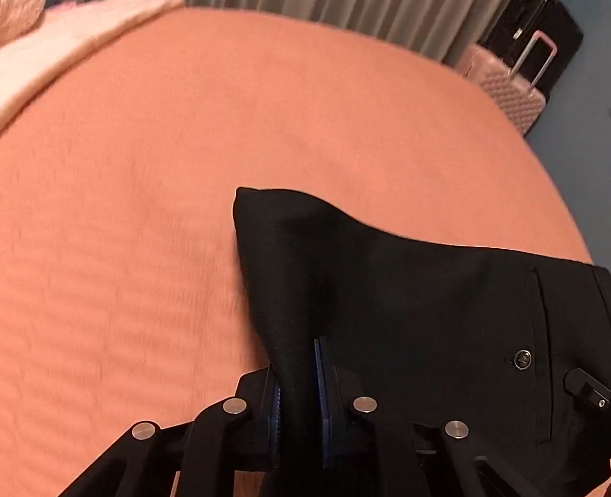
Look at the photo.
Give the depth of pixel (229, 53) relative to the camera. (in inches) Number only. 16.3
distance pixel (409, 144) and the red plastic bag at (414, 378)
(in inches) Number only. Not in view
